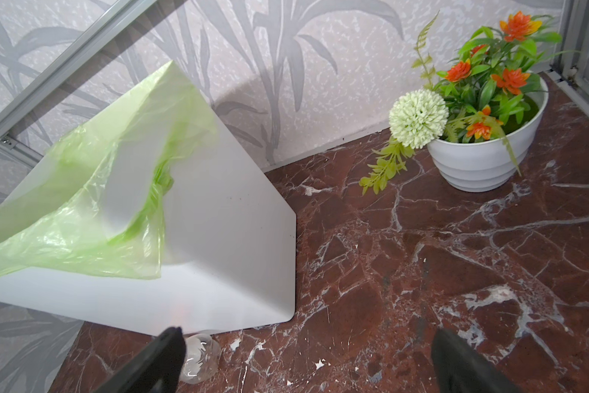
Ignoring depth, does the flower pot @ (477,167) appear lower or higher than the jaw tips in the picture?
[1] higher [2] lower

[1]

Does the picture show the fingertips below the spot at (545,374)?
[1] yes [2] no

[2]

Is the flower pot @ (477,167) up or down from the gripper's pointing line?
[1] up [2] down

[2]

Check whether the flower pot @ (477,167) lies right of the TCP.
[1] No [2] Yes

[2]

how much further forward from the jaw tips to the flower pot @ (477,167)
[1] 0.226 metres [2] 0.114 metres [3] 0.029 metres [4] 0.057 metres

[1]

